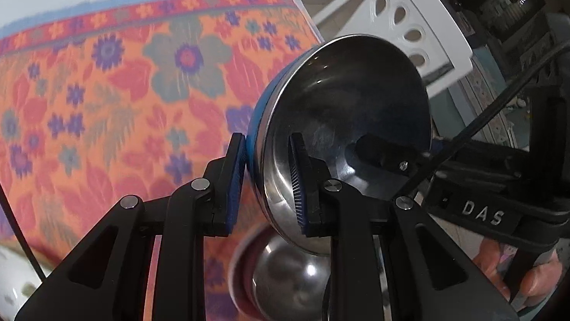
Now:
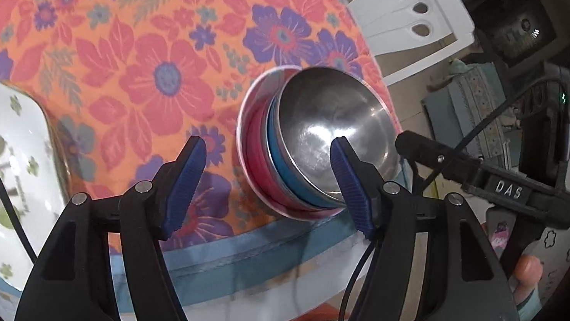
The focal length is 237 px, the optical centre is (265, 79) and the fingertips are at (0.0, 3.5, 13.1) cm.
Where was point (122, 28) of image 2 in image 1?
[97, 172]
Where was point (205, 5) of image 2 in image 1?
[173, 127]
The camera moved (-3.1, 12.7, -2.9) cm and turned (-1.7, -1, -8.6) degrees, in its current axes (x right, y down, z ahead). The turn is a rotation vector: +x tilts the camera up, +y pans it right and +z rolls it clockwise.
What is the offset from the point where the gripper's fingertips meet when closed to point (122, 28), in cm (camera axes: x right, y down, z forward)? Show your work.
In image 1: (97, 172)
Lens distortion: too large to triangulate
Depth ≈ 23.1 cm
Right of the camera ≈ -16.4 cm
Down from the camera ≈ -5.8 cm
Offset = (right, down, depth) − fingertips = (-16.4, -5.8, 23.1) − (0.0, 3.5, 13.1) = (-16.4, -9.3, 10.0) cm
Would closing now pinch that exact spot? no
